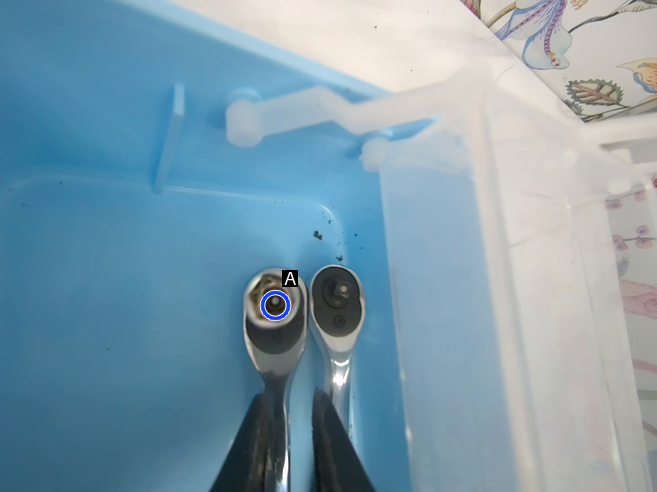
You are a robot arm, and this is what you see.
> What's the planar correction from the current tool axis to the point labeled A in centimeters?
Needs 0.5 centimeters to the left and 1.6 centimeters up to point at the point labeled A.
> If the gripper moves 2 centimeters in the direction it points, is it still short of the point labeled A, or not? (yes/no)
yes
